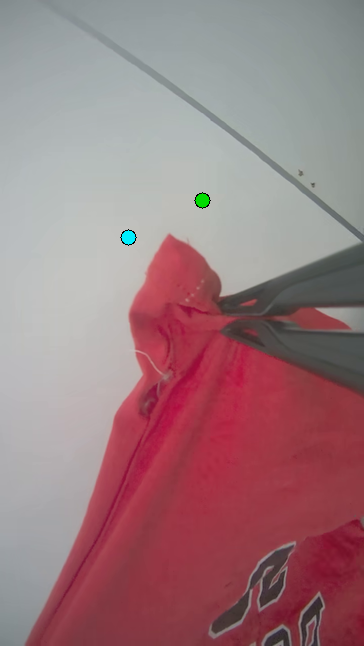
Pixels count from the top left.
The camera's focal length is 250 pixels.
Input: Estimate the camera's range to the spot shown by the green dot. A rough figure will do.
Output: ~43 centimetres
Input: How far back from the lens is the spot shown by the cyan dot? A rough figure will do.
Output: ~41 centimetres
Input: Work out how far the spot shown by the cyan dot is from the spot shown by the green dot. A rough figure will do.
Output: ~14 centimetres
